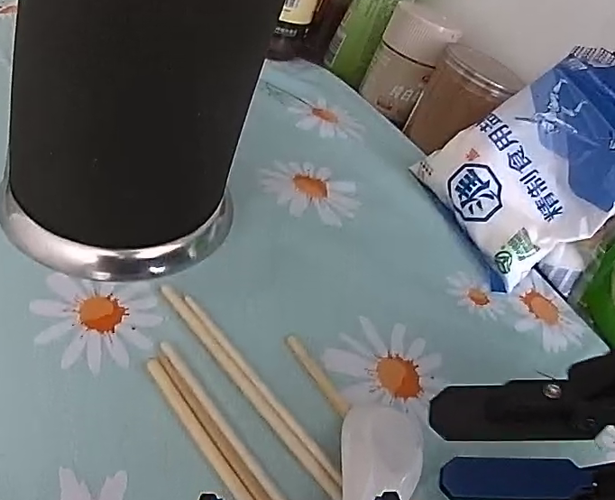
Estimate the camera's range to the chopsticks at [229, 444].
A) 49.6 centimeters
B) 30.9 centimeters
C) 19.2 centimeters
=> C
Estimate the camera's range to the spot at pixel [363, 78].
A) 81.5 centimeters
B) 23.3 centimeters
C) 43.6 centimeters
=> C
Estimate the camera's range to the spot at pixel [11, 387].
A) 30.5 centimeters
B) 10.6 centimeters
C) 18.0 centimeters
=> C
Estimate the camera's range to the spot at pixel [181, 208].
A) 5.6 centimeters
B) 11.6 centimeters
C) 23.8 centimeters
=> C
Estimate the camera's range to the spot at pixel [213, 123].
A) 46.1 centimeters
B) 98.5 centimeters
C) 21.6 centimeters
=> C
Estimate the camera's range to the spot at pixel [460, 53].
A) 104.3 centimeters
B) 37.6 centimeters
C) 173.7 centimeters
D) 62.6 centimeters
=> B
